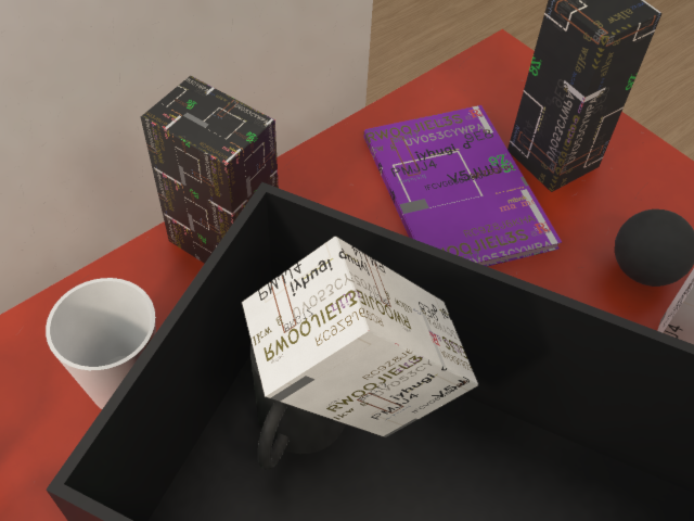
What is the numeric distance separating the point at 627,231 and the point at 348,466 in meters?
0.32

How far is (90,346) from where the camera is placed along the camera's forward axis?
26.48 inches

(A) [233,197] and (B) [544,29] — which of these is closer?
(A) [233,197]

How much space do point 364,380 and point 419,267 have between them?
124 millimetres

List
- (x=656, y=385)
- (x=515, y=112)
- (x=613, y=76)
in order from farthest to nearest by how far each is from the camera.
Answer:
(x=515, y=112), (x=613, y=76), (x=656, y=385)

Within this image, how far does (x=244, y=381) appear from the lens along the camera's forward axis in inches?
27.31

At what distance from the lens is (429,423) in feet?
2.22

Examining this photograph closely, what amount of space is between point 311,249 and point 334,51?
2.085ft

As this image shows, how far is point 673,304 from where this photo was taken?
710mm

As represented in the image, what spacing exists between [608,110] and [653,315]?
192 millimetres

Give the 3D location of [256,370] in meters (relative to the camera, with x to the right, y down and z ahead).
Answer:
(-0.065, 0.079, 0.586)

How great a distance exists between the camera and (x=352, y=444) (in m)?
0.66

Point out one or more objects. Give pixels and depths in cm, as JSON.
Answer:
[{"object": "cup", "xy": [101, 333], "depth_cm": 67.4}, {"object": "book", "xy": [460, 188], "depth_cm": 81.9}]

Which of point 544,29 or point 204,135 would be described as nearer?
point 204,135

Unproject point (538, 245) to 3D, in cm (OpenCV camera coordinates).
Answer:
(17.8, -1.4, 78.0)

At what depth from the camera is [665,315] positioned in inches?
28.89

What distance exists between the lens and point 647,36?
0.72m

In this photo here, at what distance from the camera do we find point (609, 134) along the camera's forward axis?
814mm
